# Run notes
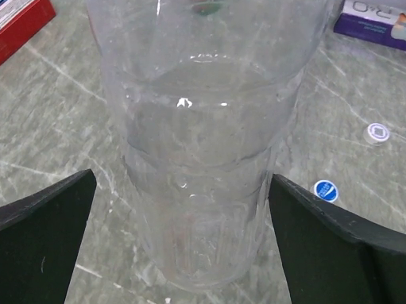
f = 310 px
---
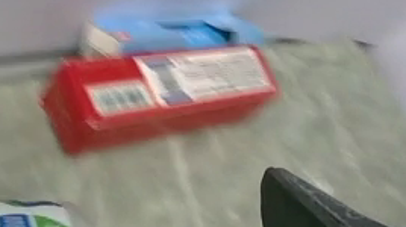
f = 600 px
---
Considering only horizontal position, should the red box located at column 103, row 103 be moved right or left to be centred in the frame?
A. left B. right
B. right

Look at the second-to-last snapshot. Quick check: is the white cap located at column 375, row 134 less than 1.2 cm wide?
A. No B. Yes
A. No

